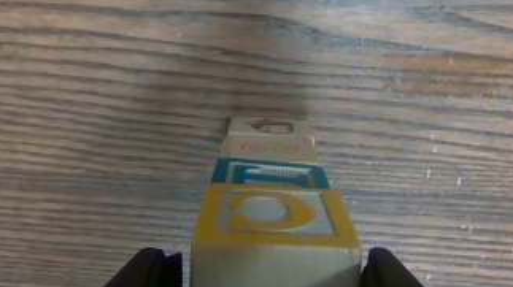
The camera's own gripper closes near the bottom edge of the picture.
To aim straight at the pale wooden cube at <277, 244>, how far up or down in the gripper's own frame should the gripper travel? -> Up by 0.013 metres
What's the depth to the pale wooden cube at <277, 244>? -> 0.084 metres
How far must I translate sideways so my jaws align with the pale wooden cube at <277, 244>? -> Right by 0.005 metres
